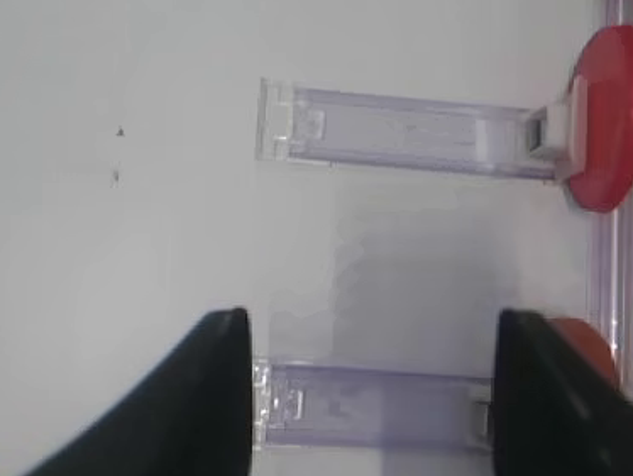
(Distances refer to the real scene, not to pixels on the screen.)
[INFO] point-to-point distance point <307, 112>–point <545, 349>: 300 millimetres.
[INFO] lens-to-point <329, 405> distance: 386 millimetres.
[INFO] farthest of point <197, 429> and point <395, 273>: Point <395, 273>.
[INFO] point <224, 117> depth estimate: 390 millimetres.
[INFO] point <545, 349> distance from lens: 103 millimetres.
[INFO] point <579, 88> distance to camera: 355 millimetres.
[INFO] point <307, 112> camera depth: 392 millimetres.
